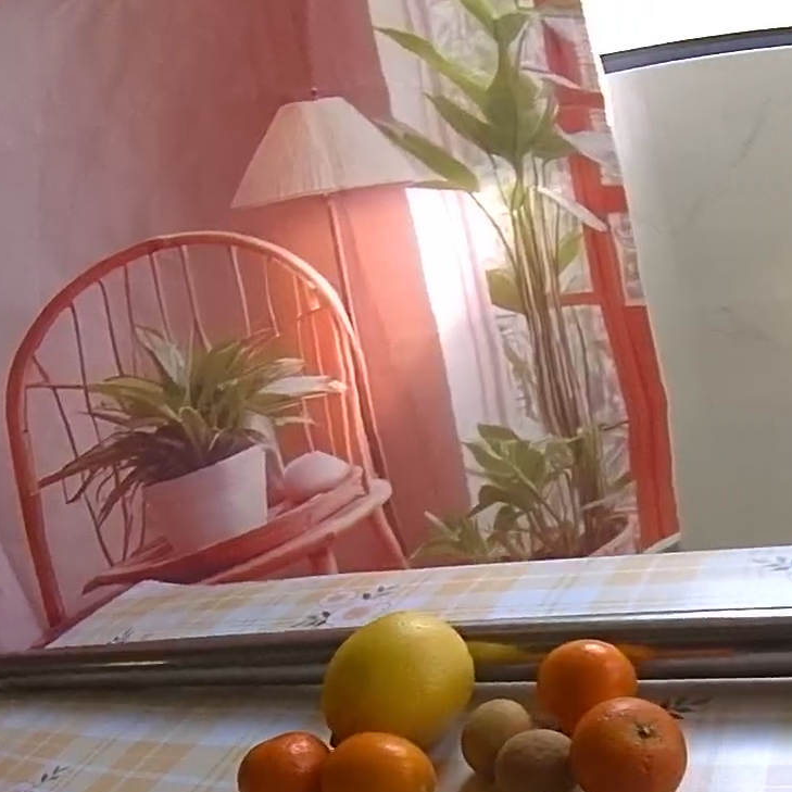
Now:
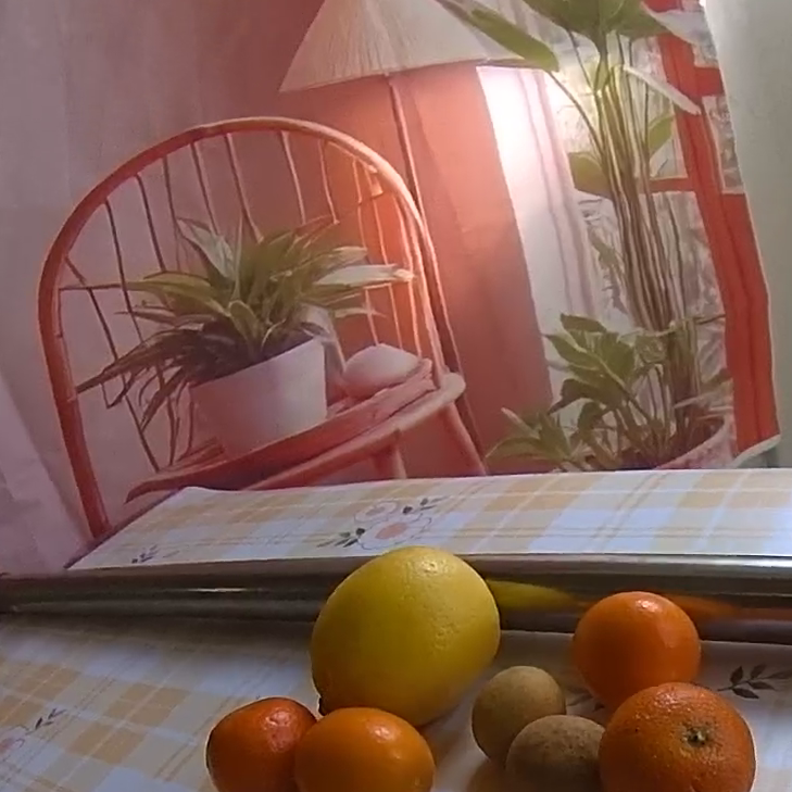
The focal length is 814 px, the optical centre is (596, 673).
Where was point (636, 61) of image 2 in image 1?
[548, 181]
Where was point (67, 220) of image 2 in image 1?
[35, 320]
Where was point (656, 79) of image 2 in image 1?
[567, 198]
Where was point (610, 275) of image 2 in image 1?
[522, 386]
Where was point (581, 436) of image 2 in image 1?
[497, 537]
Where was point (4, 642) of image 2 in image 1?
out of view
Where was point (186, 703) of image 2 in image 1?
[191, 754]
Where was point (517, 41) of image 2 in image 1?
[442, 163]
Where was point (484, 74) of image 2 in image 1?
[411, 195]
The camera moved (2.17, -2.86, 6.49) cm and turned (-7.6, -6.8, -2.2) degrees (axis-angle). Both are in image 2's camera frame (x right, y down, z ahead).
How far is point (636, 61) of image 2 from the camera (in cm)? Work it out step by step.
Match in image 1: (548, 181)
Lens distortion: too large to triangulate
Depth by eye ~ 79.8 cm
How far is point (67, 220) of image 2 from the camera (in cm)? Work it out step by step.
Match in image 1: (35, 320)
Lens distortion: too large to triangulate
Depth by eye ~ 52.5 cm
